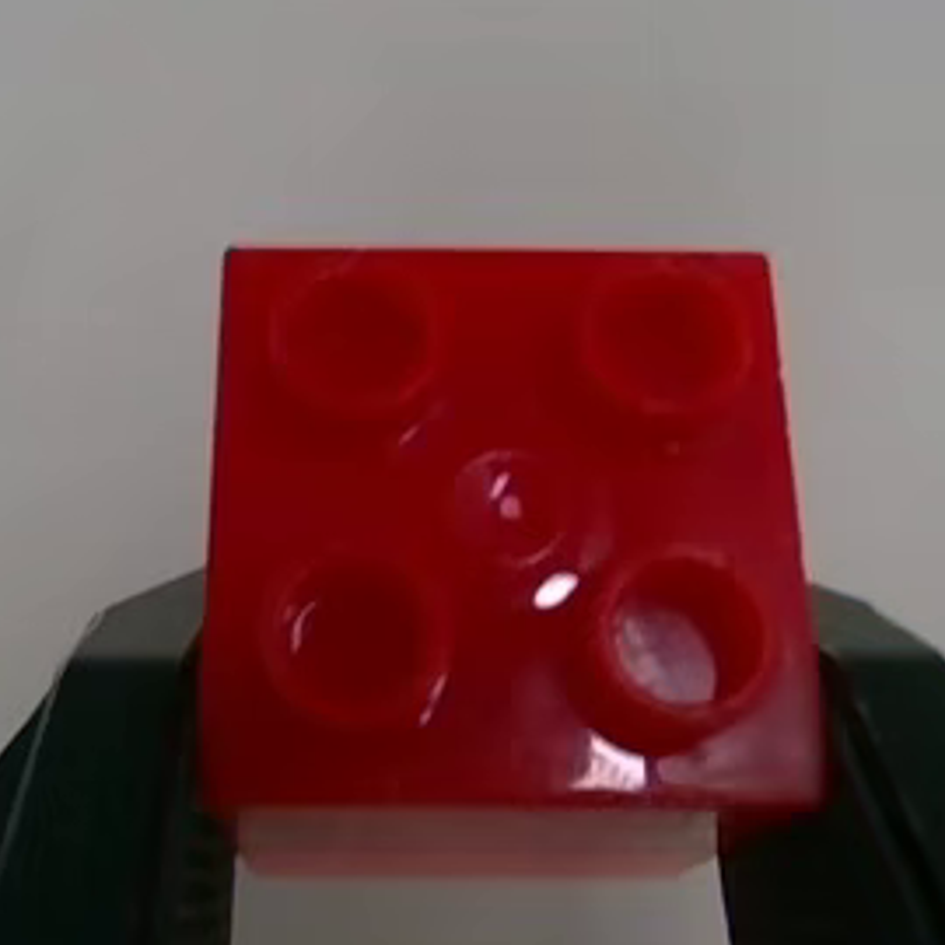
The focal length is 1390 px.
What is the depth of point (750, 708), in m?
0.069
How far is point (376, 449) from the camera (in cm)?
7.6
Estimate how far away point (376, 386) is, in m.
0.077
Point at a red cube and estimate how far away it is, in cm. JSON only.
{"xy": [512, 617], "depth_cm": 7.2}
